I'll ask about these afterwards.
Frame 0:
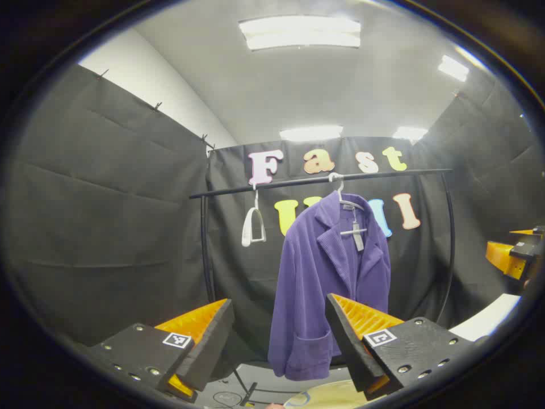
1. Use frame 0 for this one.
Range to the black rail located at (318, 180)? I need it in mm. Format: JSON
{"estimate_mm": 533}
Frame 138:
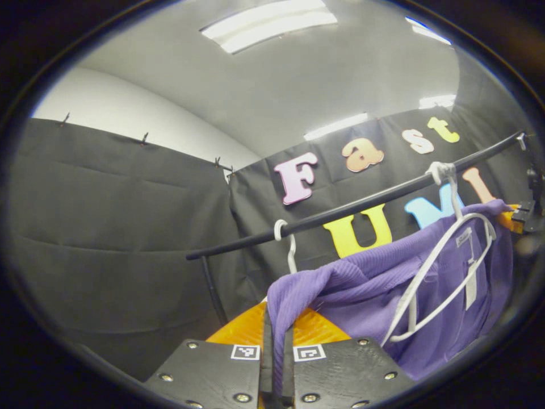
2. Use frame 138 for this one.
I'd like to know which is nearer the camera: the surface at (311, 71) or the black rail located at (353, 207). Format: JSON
{"estimate": "black rail located at (353, 207)"}
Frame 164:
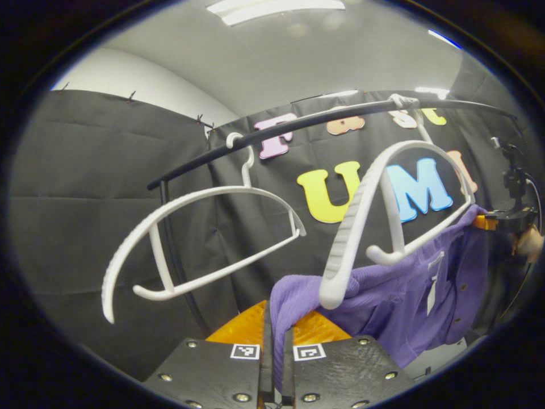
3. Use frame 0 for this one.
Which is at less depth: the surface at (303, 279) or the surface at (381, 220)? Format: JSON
{"estimate": "surface at (303, 279)"}
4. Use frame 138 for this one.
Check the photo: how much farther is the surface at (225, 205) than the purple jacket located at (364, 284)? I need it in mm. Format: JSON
{"estimate_mm": 1016}
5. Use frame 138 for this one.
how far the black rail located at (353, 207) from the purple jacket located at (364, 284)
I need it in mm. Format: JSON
{"estimate_mm": 119}
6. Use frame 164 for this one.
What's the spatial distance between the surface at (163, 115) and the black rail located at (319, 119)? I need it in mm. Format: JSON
{"estimate_mm": 1122}
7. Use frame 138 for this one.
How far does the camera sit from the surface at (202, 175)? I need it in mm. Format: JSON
{"estimate_mm": 1129}
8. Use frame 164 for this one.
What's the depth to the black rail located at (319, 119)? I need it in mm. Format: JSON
{"estimate_mm": 205}
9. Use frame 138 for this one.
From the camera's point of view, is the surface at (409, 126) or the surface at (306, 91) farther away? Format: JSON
{"estimate": "surface at (306, 91)"}
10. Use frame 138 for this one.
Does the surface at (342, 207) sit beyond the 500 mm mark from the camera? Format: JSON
{"estimate": false}
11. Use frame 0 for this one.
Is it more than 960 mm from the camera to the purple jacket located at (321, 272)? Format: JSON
{"estimate": false}
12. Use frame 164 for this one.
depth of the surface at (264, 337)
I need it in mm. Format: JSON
{"estimate_mm": 71}
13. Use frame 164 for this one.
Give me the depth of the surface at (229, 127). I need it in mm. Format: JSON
{"estimate_mm": 1128}
